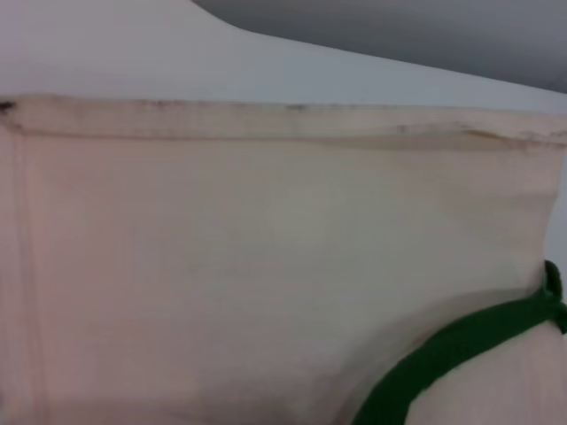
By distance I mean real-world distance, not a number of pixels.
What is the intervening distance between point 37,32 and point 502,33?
0.379 metres

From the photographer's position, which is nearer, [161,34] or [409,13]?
[161,34]

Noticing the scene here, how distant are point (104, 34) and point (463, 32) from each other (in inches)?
12.10

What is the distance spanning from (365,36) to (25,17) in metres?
0.276

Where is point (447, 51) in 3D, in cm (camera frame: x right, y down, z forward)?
(15.5, -14.9, 49.6)

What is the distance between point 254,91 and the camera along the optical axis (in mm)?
359

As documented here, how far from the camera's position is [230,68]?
36.5 centimetres

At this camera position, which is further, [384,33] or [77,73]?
[384,33]

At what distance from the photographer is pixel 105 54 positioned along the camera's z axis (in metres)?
0.328

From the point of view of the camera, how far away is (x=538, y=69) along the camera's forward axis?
52.9cm

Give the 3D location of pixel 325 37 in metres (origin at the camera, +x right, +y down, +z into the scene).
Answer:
(0.041, -0.152, 0.464)

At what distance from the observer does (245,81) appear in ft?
1.194

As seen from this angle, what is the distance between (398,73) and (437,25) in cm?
6.6

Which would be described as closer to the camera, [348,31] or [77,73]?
[77,73]

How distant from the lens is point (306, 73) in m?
0.392

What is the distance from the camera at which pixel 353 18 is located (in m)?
0.451

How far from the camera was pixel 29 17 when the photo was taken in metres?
0.313

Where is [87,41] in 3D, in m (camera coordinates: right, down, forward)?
(-0.114, -0.104, 0.326)

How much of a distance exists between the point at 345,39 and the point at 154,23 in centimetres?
18.4

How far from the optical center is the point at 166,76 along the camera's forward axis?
0.337 metres

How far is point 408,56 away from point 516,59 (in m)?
0.106
